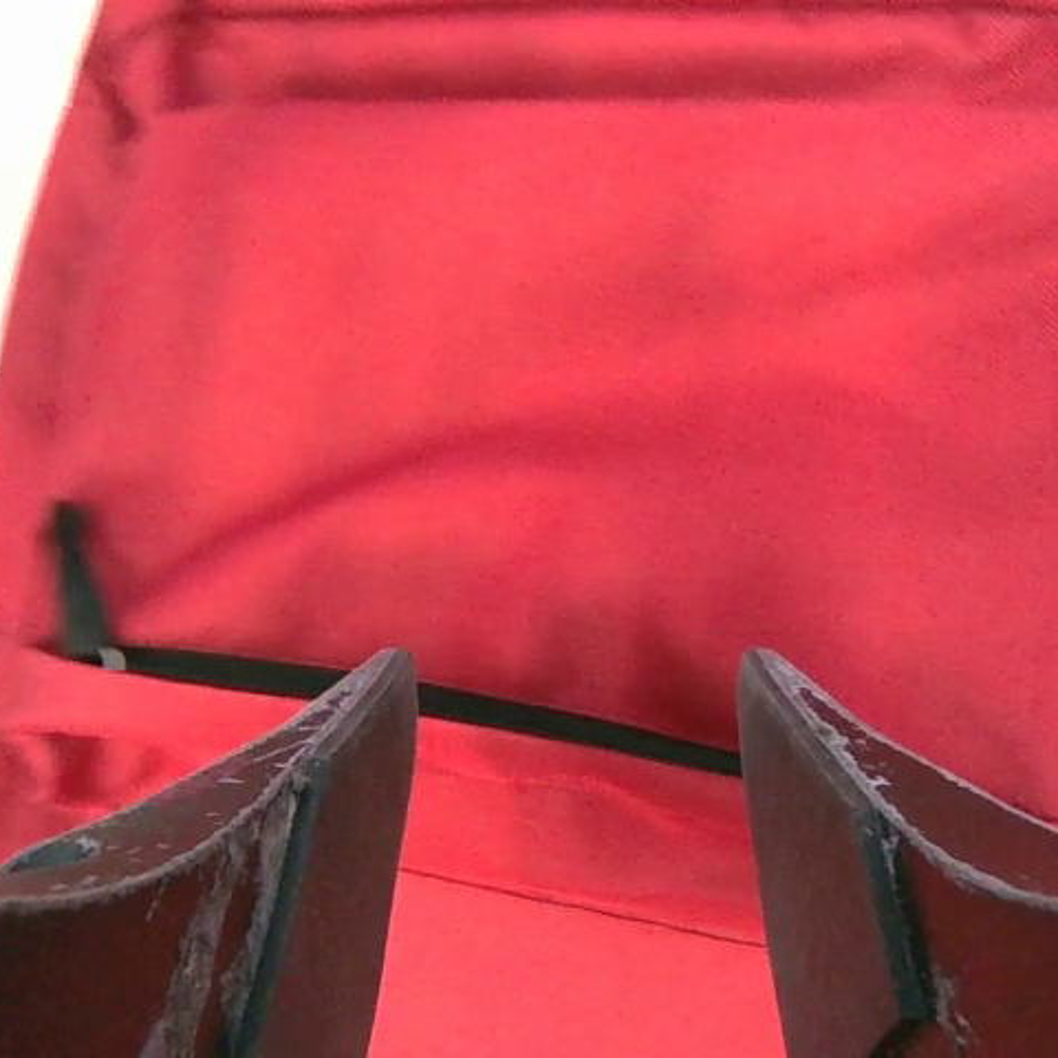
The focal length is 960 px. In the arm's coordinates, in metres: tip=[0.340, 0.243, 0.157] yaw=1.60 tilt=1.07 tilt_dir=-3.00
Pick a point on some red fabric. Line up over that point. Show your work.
Red fabric: pixel (605, 342)
Going straight down, the gripper lands at: (626, 679)
Error right in the picture ≈ -0.003 m
Error up in the picture ≈ 0.070 m
Picture right, in the arm's axes = (cos(yaw), sin(yaw)) = (cos(1.60), sin(1.60)) = (-0.029, 1.000)
Picture up, in the arm's axes = (-sin(yaw), cos(yaw)) = (-1.000, -0.029)
Move = error right * picture right + error up * picture up = -0.003 * (-0.029, 1.000) + 0.070 * (-1.000, -0.029) = (-0.070, -0.005) m
Goal = tip + move = (0.340, 0.243) + (-0.070, -0.005) = (0.270, 0.238) m
Distance to move = sqrt((-0.070)^2 + (-0.005)^2) = 0.070 m
Lined up before the move (within 0.02 m)? 0.070 >= 0.02, so no
